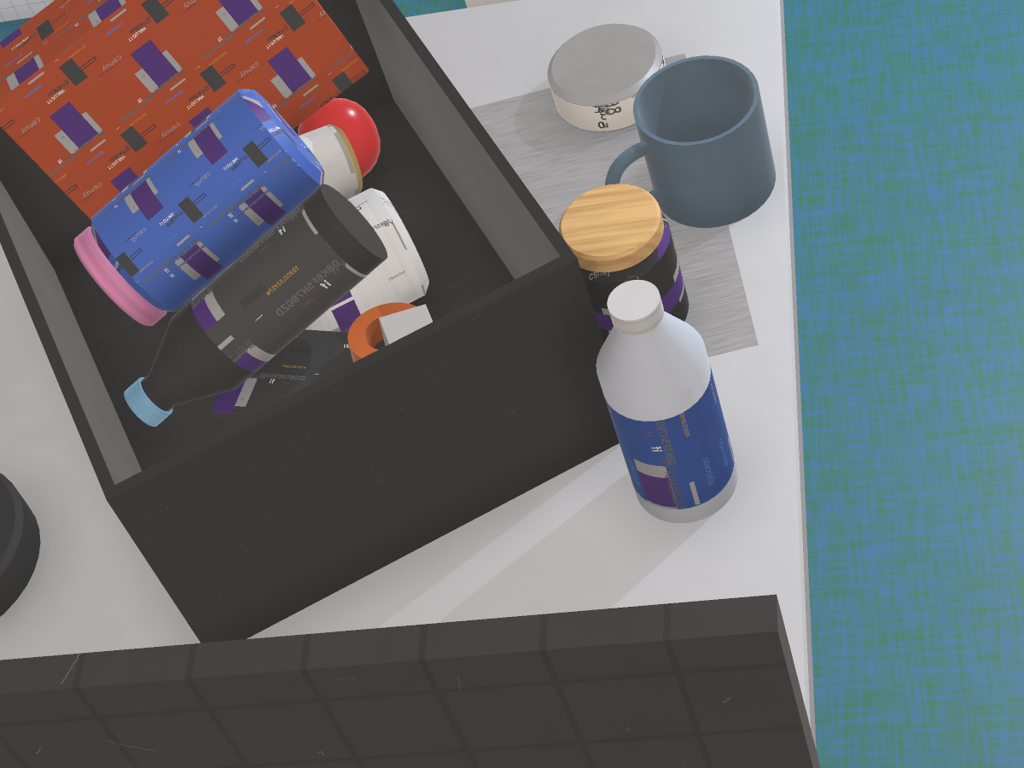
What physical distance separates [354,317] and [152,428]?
0.163m

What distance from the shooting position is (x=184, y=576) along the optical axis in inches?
48.21

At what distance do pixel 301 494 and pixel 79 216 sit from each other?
0.401 m

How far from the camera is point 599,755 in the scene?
1.040 metres

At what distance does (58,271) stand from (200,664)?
60.3cm

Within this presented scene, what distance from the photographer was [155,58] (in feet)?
4.431

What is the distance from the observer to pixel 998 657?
6.500ft

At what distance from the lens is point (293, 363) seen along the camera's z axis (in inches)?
51.72

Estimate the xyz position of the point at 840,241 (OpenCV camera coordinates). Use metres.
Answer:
(0.377, -0.163, 2.361)

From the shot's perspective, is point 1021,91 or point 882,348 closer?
point 882,348

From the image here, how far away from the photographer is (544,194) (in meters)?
1.470

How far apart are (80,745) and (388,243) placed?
439mm

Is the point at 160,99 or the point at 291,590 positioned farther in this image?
the point at 160,99

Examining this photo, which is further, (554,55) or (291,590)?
(554,55)

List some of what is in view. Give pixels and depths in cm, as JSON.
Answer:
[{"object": "bottle", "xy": [259, 304], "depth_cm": 125.8}, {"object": "jar", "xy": [623, 247], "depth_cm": 128.6}]

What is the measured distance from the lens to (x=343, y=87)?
1.420 metres

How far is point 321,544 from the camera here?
4.125 ft

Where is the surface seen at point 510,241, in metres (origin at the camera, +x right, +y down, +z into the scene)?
(-0.001, -0.093, 1.351)
